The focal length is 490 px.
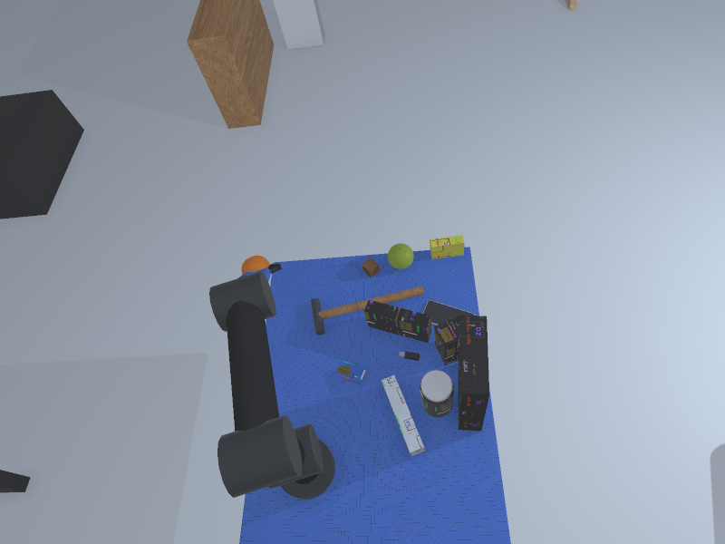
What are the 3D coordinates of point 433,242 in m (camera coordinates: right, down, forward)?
(0.212, -0.088, 1.465)

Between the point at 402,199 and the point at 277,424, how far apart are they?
1.785 meters

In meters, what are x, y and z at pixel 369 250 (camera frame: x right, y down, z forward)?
(0.032, -0.102, 2.352)

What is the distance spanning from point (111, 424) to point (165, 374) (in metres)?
0.289

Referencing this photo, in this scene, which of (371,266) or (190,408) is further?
(190,408)

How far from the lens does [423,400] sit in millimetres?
1192

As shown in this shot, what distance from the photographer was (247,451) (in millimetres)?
837

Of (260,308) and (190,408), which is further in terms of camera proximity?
(190,408)

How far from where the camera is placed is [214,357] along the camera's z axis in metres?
2.169

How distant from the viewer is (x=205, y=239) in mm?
2539

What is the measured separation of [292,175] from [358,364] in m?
1.588

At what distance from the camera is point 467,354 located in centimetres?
103.8

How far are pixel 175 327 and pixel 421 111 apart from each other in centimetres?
177.0

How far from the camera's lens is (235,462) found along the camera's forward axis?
2.725ft

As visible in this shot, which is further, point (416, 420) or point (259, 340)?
point (416, 420)

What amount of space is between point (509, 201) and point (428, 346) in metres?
1.274

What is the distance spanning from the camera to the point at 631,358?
6.242 ft

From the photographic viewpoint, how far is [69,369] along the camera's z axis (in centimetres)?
224.5

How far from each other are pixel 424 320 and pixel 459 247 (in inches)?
11.49

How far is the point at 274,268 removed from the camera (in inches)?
52.17

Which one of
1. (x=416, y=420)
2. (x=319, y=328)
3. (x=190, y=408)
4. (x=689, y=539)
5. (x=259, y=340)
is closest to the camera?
(x=259, y=340)

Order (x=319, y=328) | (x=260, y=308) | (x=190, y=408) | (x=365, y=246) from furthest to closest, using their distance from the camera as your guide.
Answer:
1. (x=365, y=246)
2. (x=190, y=408)
3. (x=319, y=328)
4. (x=260, y=308)

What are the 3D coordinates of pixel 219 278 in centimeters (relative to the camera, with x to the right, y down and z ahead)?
(-69.4, 3.3, 239.3)
